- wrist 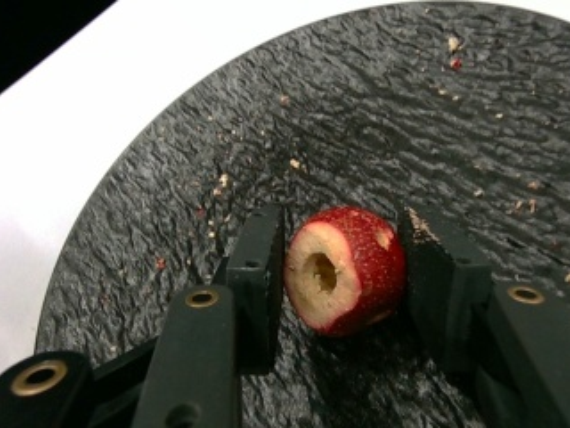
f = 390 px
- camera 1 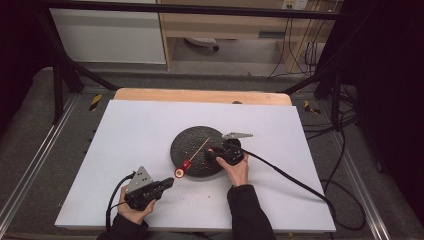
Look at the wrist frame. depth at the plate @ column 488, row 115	4.7 inches
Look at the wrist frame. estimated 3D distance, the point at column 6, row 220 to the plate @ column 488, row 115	10.9 inches
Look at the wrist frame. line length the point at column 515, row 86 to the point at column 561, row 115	0.8 inches
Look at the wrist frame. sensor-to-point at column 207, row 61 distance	10.3 inches
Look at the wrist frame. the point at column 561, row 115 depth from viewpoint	4.1 inches
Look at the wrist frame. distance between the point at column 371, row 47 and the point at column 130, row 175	4.7 inches
